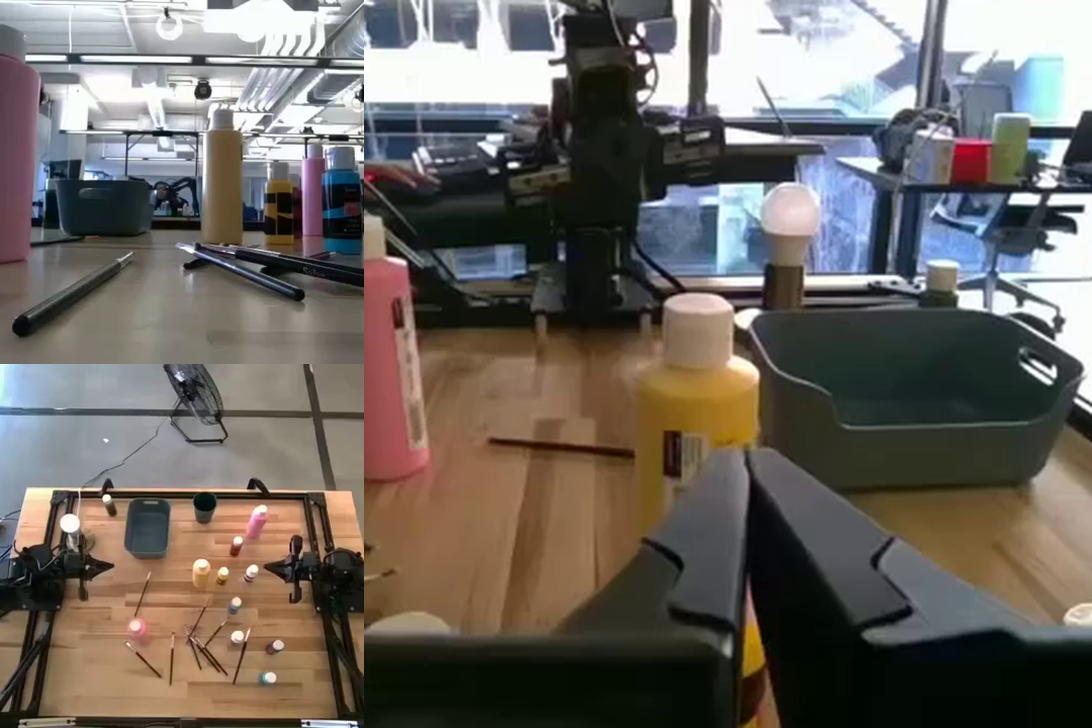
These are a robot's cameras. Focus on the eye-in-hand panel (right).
camera range to the small yellow bottle at column 700, row 405 ... 0.27m
the point at column 762, row 30–the small yellow bottle at column 700, row 405 distance ... 3.48m
the point at column 762, row 30 z distance from camera ... 3.36m
depth of the point at column 836, row 0 ... 3.35m
distance from camera to the point at column 545, row 283 ... 0.79m
distance to the point at column 895, row 198 minus distance to the point at column 811, row 304 ... 1.75m
3D dist the point at column 895, row 198 to the point at column 971, row 388 ... 2.11m
